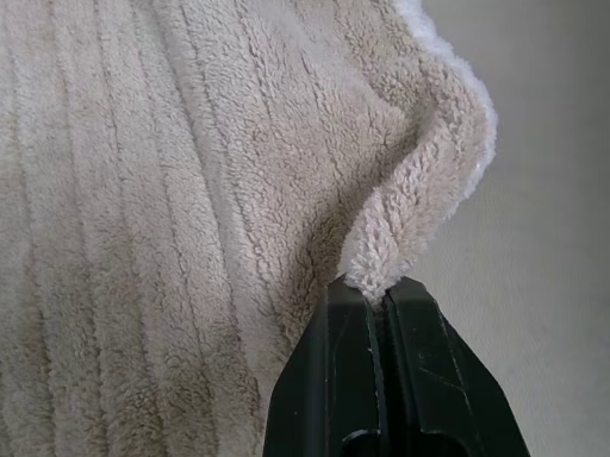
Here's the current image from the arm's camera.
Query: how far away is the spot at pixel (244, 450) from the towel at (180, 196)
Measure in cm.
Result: 6.0 cm.
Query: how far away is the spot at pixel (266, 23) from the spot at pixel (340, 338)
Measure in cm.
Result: 8.6 cm.
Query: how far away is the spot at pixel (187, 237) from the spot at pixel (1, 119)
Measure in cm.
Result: 7.6 cm.
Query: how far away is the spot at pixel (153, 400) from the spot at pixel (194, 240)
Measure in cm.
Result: 3.6 cm.
